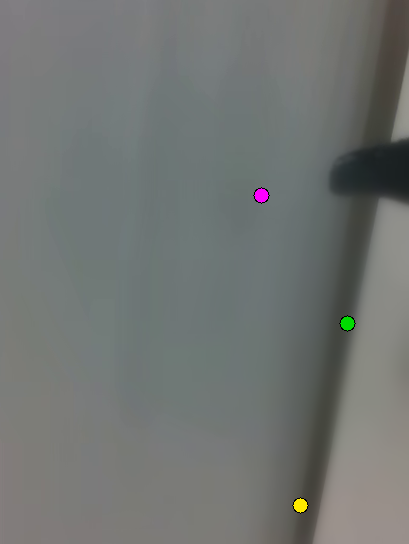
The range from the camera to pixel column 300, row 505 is 31.6 inches.
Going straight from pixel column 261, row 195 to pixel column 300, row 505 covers 17.7 inches.
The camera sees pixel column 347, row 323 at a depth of 28.7 inches.
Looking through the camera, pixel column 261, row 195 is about 23.9 inches away.
